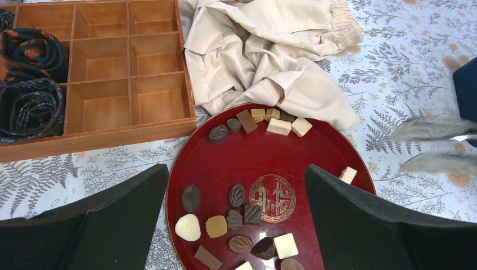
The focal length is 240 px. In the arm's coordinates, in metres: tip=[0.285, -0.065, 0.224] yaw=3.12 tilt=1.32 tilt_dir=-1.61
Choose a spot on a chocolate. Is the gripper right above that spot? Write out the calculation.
Chocolate: at (191, 194)
Spot straight below the gripper: (223, 215)
Gap right in the picture ~ -0.046 m
Gap up in the picture ~ 0.025 m
Picture right, in the arm's axes = (cos(yaw), sin(yaw)) = (cos(3.12), sin(3.12)) = (-1.000, 0.022)
Picture up, in the arm's axes = (-sin(yaw), cos(yaw)) = (-0.022, -1.000)
Move = gap right * picture right + gap up * picture up = -0.046 * (-1.000, 0.022) + 0.025 * (-0.022, -1.000) = (0.045, -0.026) m
New position = tip + move = (0.285, -0.065) + (0.045, -0.026) = (0.330, -0.091) m
Distance to move = sqrt(0.045**2 + (-0.026)**2) = 0.052 m
Lined up (within 0.02 m)? 0.052 >= 0.02, so no
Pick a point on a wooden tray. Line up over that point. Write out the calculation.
Wooden tray: at (130, 102)
Spot straight below the gripper: (223, 215)
Gap right in the picture ~ -0.143 m
Gap up in the picture ~ 0.150 m
Picture right, in the arm's axes = (cos(yaw), sin(yaw)) = (cos(3.12), sin(3.12)) = (-1.000, 0.022)
Picture up, in the arm's axes = (-sin(yaw), cos(yaw)) = (-0.022, -1.000)
Move = gap right * picture right + gap up * picture up = -0.143 * (-1.000, 0.022) + 0.150 * (-0.022, -1.000) = (0.140, -0.153) m
New position = tip + move = (0.285, -0.065) + (0.140, -0.153) = (0.425, -0.218) m
Distance to move = sqrt(0.140**2 + (-0.153)**2) = 0.207 m
Lined up before the move (within 0.02 m)? 0.207 >= 0.02, so no
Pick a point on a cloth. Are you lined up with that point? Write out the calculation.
Cloth: at (257, 41)
Spot straight below the gripper: (223, 215)
Gap right in the picture ~ 0.047 m
Gap up in the picture ~ 0.287 m
Picture right, in the arm's axes = (cos(yaw), sin(yaw)) = (cos(3.12), sin(3.12)) = (-1.000, 0.022)
Picture up, in the arm's axes = (-sin(yaw), cos(yaw)) = (-0.022, -1.000)
Move = gap right * picture right + gap up * picture up = 0.047 * (-1.000, 0.022) + 0.287 * (-0.022, -1.000) = (-0.053, -0.286) m
New position = tip + move = (0.285, -0.065) + (-0.053, -0.286) = (0.232, -0.351) m
Distance to move = sqrt((-0.053)**2 + (-0.286)**2) = 0.291 m
Lined up (within 0.02 m)? 0.291 >= 0.02, so no
